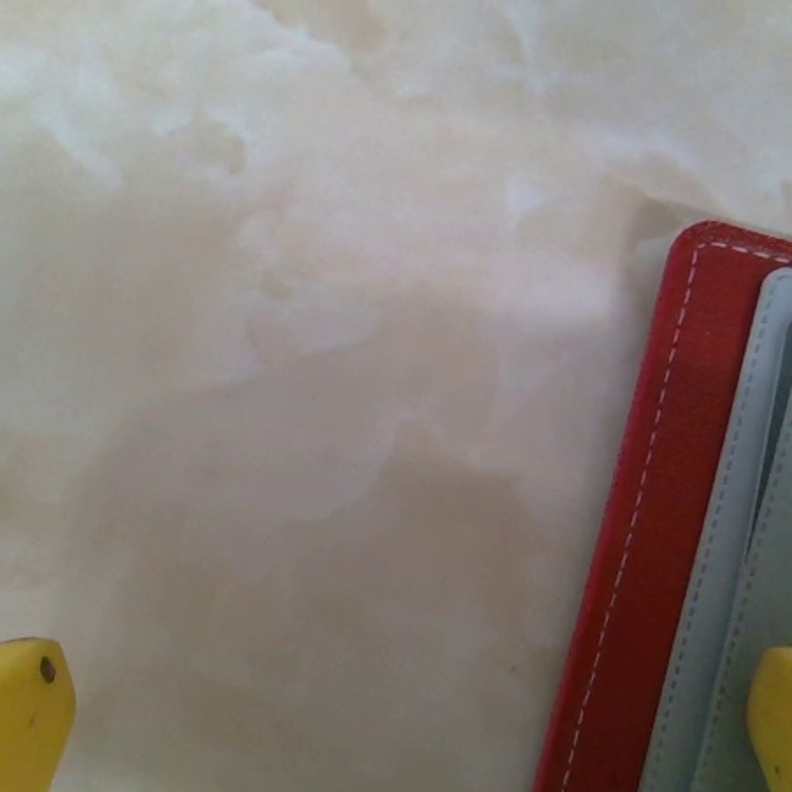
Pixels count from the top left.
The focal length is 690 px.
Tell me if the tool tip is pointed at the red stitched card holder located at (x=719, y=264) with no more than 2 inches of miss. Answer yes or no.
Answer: no
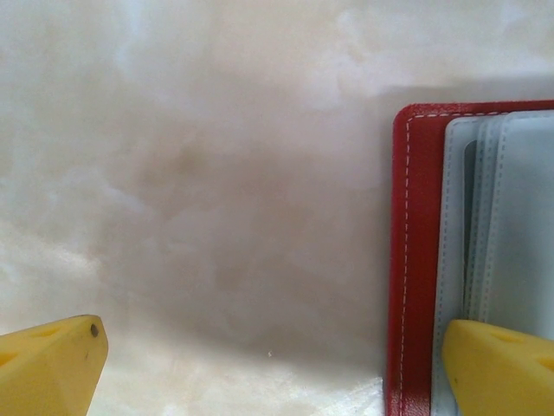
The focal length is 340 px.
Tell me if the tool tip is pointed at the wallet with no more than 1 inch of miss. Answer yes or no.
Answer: no
